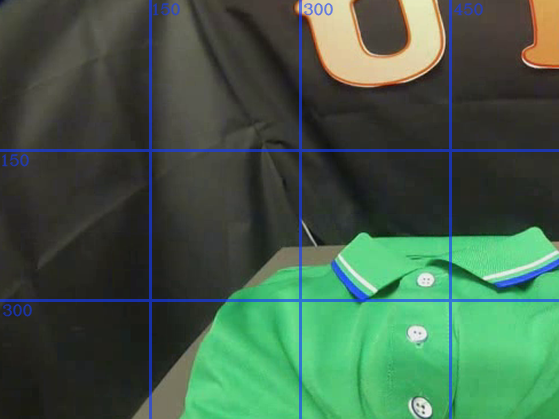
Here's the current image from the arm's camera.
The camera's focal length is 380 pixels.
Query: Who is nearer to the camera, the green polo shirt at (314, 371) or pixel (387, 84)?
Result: the green polo shirt at (314, 371)
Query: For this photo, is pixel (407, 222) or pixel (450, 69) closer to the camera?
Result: pixel (450, 69)
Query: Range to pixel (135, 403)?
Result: 73.7 cm
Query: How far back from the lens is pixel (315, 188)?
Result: 100.3 cm
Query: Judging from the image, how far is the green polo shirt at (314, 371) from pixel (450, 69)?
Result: 73.1 cm
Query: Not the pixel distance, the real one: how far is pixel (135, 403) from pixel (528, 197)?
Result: 104.7 cm
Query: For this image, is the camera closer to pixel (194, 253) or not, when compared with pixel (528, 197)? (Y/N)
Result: N
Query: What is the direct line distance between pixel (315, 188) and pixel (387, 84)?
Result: 37.1 cm
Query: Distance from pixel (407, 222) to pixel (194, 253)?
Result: 52.3 cm
